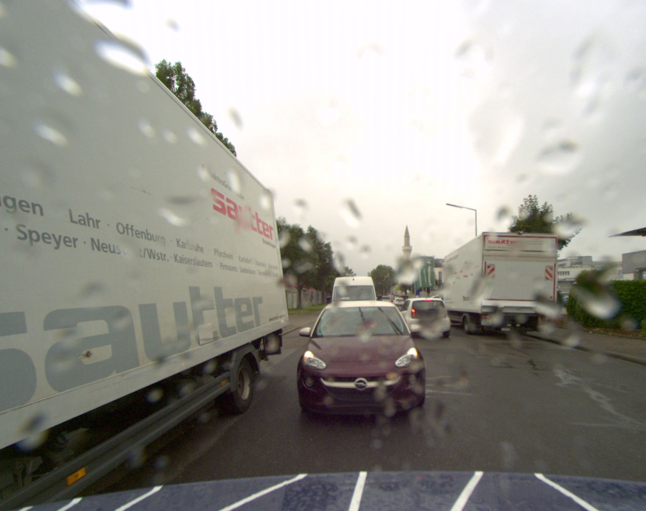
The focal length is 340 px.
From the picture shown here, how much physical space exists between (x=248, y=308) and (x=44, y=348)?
3152 millimetres

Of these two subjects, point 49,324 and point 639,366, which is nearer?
point 49,324

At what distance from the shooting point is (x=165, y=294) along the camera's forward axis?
3162 mm

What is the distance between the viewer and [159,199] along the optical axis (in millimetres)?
3303

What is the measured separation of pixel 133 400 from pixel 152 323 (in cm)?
63

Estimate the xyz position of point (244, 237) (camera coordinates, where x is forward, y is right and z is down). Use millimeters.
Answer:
(5430, -1142, -233)

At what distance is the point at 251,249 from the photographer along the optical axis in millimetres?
5693

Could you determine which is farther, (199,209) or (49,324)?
(199,209)

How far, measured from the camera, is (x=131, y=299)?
2.73m

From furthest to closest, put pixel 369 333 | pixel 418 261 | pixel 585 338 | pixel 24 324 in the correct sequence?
pixel 418 261
pixel 585 338
pixel 369 333
pixel 24 324

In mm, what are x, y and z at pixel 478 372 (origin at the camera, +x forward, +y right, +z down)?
(6728, 3340, 2489)

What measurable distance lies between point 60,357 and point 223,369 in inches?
92.3

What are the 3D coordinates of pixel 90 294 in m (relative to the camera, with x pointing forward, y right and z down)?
(2.37, -1.46, 0.27)

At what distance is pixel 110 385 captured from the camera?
7.72 ft

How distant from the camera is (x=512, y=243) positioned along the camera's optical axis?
11.0 meters

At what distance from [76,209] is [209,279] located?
5.53 feet

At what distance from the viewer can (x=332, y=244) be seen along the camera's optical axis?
4647 cm

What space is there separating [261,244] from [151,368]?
11.8 feet

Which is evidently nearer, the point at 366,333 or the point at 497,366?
the point at 366,333

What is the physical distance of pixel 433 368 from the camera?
7259 mm

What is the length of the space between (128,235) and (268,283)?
3.48m

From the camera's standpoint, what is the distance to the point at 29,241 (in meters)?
2.07

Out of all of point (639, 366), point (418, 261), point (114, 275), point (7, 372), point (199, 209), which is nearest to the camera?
point (7, 372)
